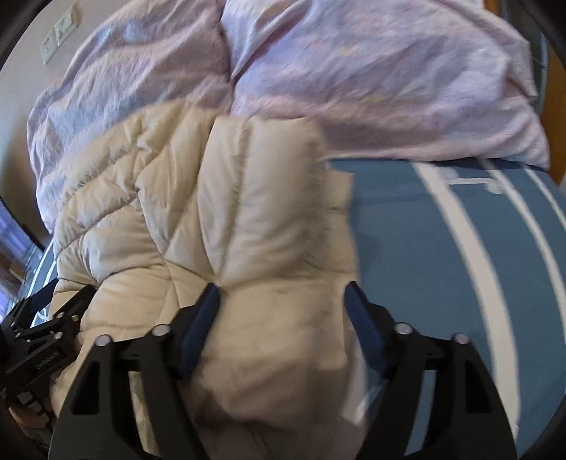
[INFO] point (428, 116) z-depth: 18.6 centimeters
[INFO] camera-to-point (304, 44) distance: 17.1 centimeters
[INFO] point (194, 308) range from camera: 8.7 centimeters
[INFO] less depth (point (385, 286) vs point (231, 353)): point (231, 353)
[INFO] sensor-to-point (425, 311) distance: 11.8 centimeters
